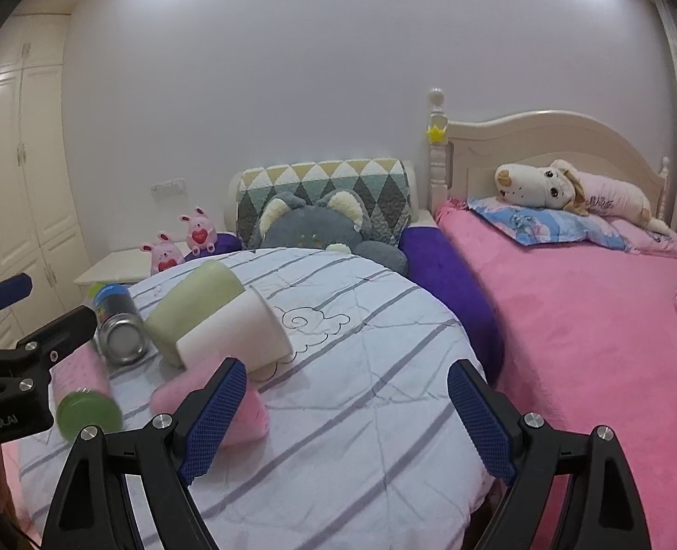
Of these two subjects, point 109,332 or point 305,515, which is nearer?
point 305,515

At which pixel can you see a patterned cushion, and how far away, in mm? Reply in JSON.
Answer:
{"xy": [325, 188], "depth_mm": 1027}

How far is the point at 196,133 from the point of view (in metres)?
1.117

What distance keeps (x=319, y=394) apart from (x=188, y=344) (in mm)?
115

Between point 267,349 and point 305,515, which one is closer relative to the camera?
point 305,515

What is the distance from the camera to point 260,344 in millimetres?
222

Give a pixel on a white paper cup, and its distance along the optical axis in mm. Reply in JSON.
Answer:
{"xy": [236, 333], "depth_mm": 219}

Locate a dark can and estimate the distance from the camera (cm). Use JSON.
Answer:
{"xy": [119, 323], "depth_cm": 23.8}

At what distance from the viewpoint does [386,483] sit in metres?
0.143

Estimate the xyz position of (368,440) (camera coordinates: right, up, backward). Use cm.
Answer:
(2.0, -11.4, -17.5)

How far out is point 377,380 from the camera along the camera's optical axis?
22.5cm

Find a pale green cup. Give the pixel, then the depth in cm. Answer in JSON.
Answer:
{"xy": [194, 305], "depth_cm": 25.4}

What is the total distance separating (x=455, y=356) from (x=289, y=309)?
190 millimetres

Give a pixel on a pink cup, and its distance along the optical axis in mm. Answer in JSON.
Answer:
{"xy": [250, 412], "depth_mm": 161}

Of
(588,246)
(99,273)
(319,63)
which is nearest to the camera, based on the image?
(588,246)

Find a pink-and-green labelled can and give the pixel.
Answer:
(82,398)

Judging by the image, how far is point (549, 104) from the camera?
2.888ft

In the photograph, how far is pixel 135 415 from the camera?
0.192 m

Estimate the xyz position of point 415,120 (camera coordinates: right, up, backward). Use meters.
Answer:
(0.310, 0.635, -1.031)

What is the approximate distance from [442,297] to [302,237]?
0.504m

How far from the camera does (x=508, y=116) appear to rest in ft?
3.053

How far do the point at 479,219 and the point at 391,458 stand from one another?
3.398 feet

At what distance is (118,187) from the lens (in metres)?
1.264
